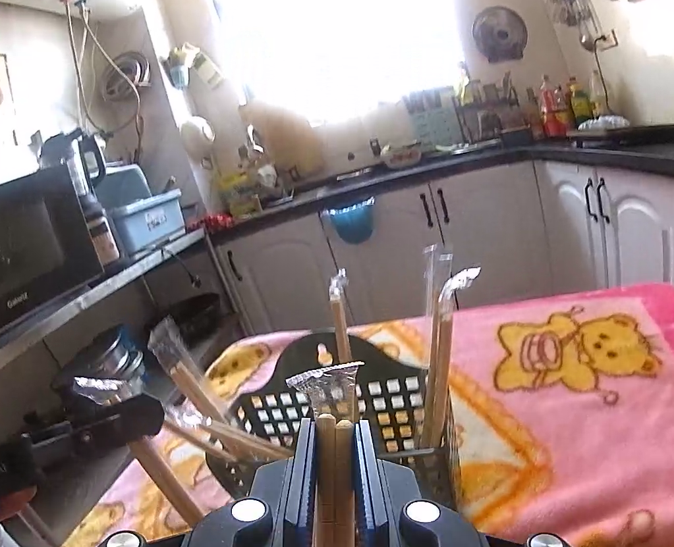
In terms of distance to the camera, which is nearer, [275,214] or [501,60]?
[275,214]

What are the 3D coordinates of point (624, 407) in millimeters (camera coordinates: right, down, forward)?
(280, 118, 302)

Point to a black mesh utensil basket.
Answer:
(391, 401)

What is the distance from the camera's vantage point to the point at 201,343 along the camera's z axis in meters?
1.303

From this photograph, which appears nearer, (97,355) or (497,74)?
(97,355)

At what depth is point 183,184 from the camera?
5.659 feet

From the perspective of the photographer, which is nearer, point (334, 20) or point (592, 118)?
point (592, 118)

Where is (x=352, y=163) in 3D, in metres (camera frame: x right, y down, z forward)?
(0.074, -0.545, 1.947)

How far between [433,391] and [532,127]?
1.827 meters

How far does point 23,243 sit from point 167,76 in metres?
1.393

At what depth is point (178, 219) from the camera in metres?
1.430

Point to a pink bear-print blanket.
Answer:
(634, 428)

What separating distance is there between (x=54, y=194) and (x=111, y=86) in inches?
45.64

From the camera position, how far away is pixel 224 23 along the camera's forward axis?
187.5 cm

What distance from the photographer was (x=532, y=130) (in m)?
1.626

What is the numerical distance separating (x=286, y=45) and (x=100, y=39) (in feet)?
3.153

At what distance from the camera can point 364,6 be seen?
1.793 meters

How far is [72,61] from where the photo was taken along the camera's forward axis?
1285 millimetres

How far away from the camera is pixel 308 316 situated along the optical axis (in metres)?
1.592
